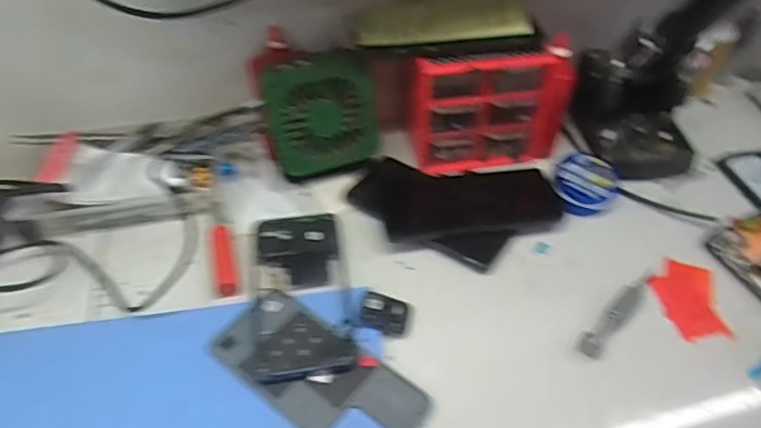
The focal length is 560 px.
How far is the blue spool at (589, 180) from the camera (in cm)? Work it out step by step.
Endpoints: (552, 183), (618, 183)
True size ≈ 6.4 cm
Size in pixels = 618 - 552 = 66 px
Distance = focal length * true size / size in pixels = 560 * 6.4 / 66 = 54.3 cm
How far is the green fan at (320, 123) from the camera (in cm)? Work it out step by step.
Endpoints: (308, 54), (336, 172)
True size ≈ 11.3 cm
Size in pixels = sqrt((336 - 308)^2 + (172 - 54)^2) = 121 px
Distance = focal length * true size / size in pixels = 560 * 11.3 / 121 = 52.3 cm
